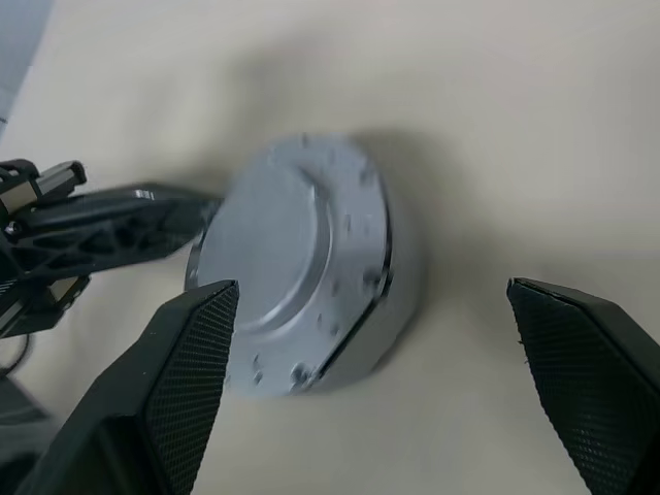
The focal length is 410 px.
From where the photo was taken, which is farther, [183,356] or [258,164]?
[258,164]

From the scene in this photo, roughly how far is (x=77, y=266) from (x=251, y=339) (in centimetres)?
8.4

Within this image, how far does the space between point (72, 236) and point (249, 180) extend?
0.07m

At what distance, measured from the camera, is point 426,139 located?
15.4 cm

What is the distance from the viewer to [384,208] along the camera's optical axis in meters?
0.12

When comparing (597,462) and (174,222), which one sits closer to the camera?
(597,462)

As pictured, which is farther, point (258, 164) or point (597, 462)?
point (258, 164)

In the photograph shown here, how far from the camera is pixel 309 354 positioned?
119 millimetres

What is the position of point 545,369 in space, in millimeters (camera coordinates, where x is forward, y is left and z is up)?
(82, -45, -25)

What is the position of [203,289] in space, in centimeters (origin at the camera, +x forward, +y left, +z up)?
(9.0, 2.7, -0.9)

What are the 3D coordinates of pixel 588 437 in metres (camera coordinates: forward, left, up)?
(0.069, -0.045, -0.033)

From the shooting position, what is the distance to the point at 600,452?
66 mm

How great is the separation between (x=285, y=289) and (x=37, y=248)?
0.339 feet

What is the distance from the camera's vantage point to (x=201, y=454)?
0.07 meters

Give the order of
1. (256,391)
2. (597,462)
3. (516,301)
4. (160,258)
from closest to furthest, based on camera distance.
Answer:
(597,462) → (516,301) → (256,391) → (160,258)

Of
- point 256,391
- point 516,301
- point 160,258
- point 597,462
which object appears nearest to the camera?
point 597,462

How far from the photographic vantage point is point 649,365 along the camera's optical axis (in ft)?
0.20

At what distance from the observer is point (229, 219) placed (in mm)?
154

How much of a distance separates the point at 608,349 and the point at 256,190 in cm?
11.6

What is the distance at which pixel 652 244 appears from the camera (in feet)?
0.34

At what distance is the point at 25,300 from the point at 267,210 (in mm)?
108

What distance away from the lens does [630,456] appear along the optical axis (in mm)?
61

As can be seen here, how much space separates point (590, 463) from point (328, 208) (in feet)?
0.30
